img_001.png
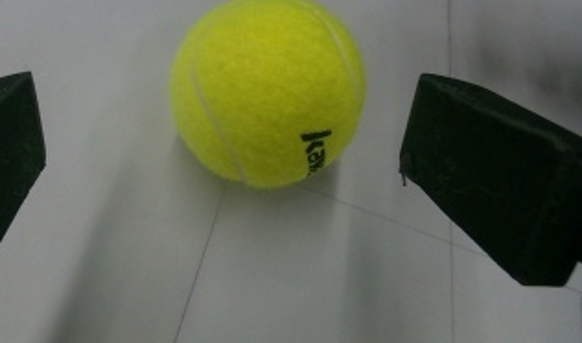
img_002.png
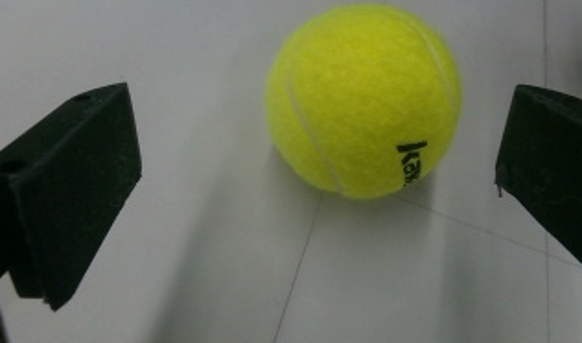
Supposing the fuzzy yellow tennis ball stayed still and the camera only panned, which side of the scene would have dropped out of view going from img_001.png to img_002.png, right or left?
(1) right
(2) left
1

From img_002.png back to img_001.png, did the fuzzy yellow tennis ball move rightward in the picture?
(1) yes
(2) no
2

